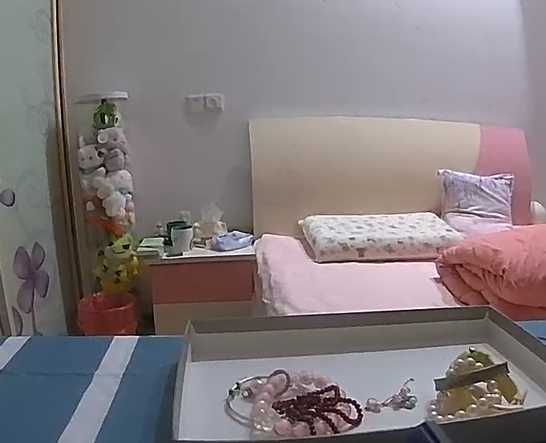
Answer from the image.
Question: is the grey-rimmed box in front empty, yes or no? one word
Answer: No

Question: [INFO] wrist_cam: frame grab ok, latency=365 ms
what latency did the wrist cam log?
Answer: 365 ms

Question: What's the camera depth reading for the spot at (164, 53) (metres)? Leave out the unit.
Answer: 2.21

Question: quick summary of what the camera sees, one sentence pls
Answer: A bedroom with a pink bed, a nightstand and a column of plush toys, with an open box of beaded jewelry on a blue and white striped surface in front.

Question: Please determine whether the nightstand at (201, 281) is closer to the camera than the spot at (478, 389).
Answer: No

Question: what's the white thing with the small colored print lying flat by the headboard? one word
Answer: Pillow

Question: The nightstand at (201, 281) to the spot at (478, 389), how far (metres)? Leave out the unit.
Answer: 1.74

